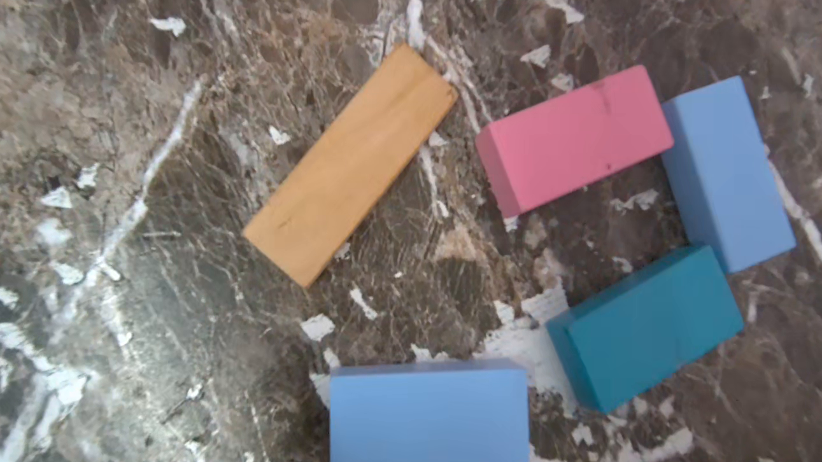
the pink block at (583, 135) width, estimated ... 0.03 metres
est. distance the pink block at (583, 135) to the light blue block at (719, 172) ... 0.05 metres
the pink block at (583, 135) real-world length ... 0.06 metres
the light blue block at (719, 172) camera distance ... 0.15 metres
